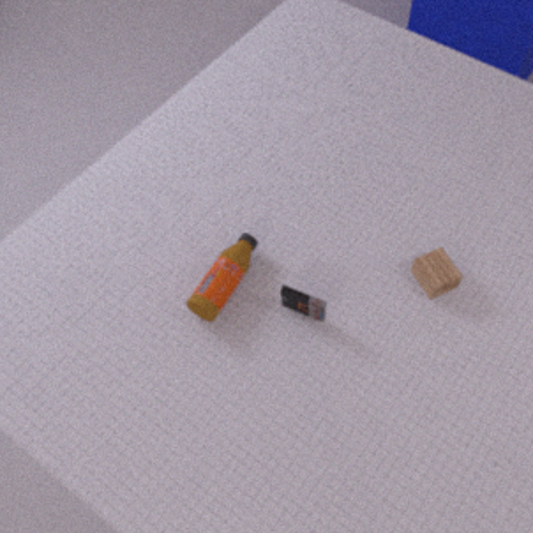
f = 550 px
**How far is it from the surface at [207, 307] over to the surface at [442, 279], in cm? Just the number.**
34.9

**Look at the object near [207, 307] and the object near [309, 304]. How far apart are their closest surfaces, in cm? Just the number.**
7.0

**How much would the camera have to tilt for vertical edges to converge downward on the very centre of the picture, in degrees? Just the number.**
32

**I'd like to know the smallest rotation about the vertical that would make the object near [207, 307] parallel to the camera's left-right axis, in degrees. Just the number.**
60

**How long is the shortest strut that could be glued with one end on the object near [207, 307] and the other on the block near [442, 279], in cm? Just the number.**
24.4

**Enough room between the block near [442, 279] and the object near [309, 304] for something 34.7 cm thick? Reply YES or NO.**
NO

